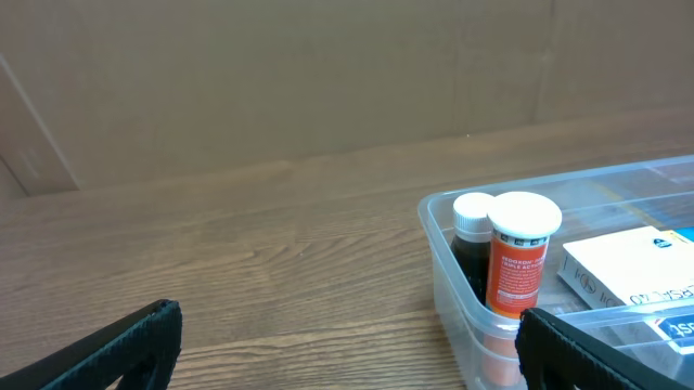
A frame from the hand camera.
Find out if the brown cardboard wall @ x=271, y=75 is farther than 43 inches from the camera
No.
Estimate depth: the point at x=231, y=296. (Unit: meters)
0.343 meters.
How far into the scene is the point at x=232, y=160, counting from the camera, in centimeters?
59.9 centimeters.
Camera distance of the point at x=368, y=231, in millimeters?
408 millimeters.
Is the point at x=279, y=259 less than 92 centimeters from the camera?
Yes.
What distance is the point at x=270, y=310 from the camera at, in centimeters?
32.0 centimeters.
